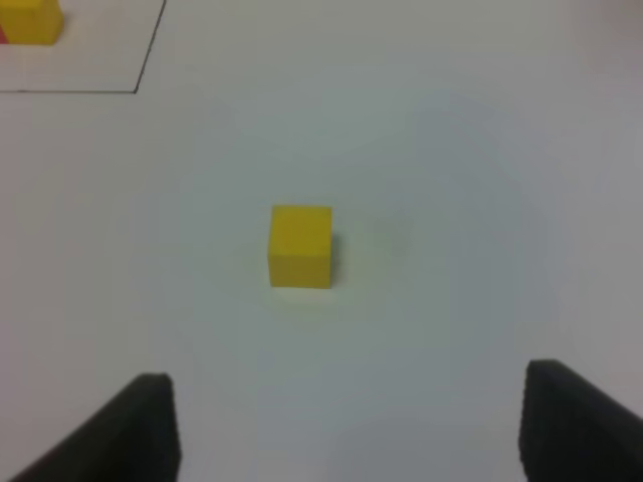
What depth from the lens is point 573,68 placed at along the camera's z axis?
555 millimetres

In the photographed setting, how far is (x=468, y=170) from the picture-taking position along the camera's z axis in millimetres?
476

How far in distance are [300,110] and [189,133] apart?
9.4 cm

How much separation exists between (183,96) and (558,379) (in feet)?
1.537

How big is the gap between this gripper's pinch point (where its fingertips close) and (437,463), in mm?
244

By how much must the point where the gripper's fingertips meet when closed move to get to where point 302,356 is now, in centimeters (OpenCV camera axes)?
(-1.5, 4.1, 25.6)

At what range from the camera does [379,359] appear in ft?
1.232

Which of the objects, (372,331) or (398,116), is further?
(398,116)

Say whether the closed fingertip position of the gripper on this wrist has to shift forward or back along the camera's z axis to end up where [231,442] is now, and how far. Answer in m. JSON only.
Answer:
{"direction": "forward", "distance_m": 0.223}

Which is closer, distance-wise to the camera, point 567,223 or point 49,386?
point 49,386

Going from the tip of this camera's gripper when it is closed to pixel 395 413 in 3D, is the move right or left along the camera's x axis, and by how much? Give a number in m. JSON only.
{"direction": "right", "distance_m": 0.039}

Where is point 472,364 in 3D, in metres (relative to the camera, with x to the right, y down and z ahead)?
(0.091, 0.075, 0.375)

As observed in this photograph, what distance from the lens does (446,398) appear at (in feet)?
1.185

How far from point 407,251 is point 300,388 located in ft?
0.409

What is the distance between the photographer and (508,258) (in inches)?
16.72

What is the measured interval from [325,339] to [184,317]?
9.1 centimetres

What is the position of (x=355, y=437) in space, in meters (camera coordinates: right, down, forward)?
(0.018, 0.110, 0.346)

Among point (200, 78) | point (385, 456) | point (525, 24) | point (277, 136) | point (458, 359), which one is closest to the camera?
point (385, 456)

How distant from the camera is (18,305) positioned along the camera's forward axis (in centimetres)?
39.4

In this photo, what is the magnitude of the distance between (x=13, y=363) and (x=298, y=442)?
0.178m

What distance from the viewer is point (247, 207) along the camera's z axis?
449 mm

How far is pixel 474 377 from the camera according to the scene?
1.214 ft

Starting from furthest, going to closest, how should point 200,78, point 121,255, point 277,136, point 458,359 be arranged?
point 200,78 > point 277,136 > point 121,255 > point 458,359

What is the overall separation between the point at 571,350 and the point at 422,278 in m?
0.101

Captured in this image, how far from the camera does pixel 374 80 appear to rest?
54.0 cm

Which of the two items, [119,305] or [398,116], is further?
[398,116]

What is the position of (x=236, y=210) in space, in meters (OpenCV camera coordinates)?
(-0.064, -0.023, 0.447)
